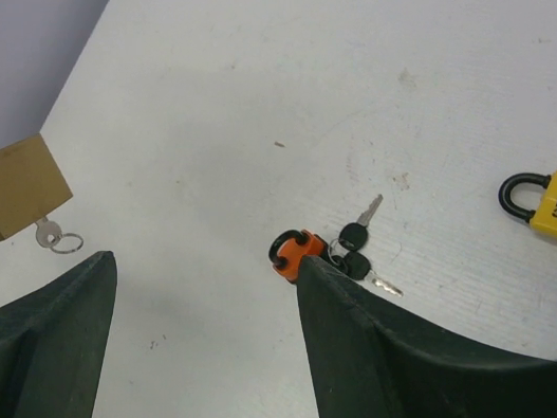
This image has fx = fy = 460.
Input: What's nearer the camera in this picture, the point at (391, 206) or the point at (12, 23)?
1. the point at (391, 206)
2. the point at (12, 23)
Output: 1. the point at (391, 206)
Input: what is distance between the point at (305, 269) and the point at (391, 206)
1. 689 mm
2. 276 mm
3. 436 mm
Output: 2. 276 mm
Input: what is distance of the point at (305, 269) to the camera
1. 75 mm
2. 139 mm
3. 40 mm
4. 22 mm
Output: 2. 139 mm
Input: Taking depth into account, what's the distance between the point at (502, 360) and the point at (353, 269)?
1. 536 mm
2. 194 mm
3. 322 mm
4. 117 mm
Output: 3. 322 mm
